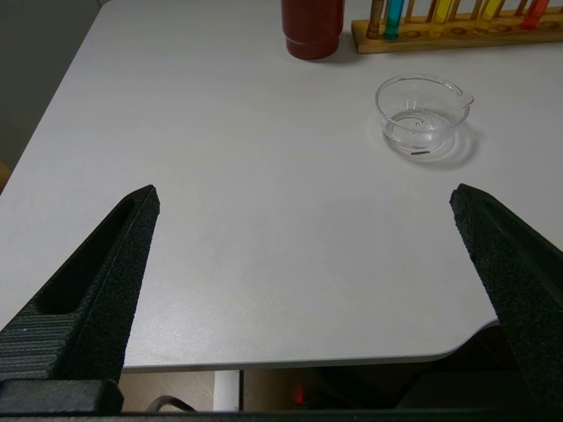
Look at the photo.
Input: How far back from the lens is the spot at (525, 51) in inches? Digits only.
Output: 18.0
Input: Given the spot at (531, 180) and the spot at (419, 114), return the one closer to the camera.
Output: spot at (531, 180)
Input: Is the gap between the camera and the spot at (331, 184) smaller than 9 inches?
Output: no
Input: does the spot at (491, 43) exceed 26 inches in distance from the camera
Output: no
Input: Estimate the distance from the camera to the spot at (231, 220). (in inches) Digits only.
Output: 13.4
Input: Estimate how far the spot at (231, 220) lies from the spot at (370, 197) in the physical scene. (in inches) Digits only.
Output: 5.0
